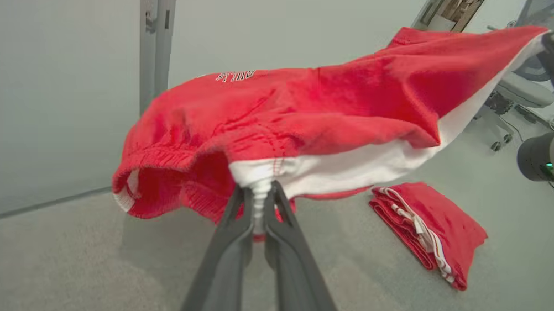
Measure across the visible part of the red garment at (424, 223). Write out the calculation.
True size ≈ 17.6 cm
Edge pixels: (383, 188), (471, 262)
Size in the image = √((471 − 383)² + (262 − 188)²) = 115 px
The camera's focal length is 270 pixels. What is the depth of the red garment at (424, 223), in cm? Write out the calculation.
Distance = focal length × true size ÷ size in the image = 270 × 17.6 ÷ 115 = 41.3 cm
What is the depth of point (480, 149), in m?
1.648
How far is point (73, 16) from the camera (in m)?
0.394
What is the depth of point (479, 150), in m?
1.638
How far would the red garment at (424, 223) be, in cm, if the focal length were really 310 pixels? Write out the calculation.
Distance = focal length × true size ÷ size in the image = 310 × 17.6 ÷ 115 = 47.4 cm
